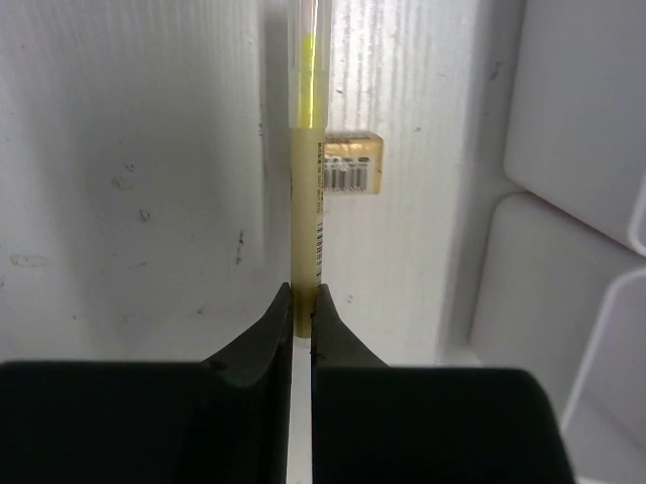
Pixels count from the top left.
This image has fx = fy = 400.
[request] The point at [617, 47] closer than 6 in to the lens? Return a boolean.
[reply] True
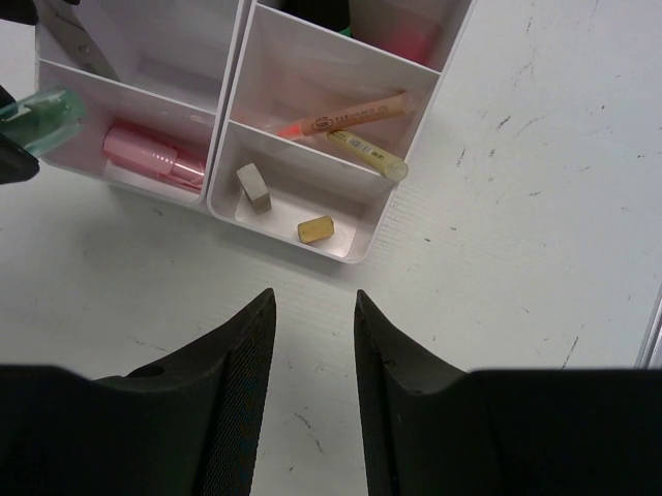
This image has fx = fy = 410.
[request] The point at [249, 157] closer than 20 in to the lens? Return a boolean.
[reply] True
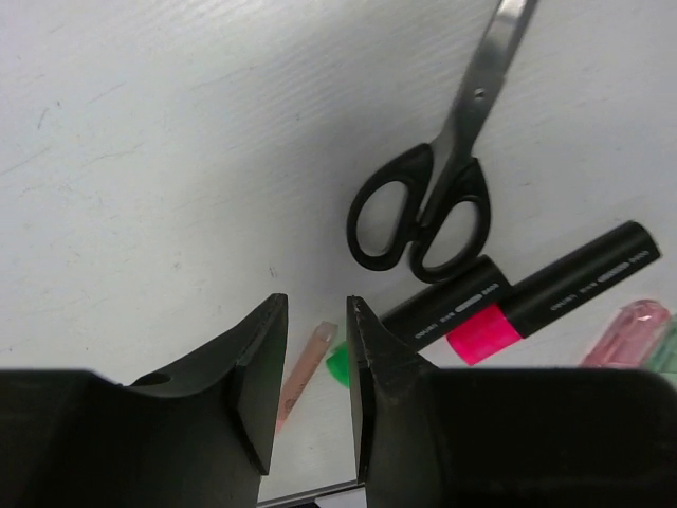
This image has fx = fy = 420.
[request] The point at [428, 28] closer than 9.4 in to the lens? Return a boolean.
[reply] True
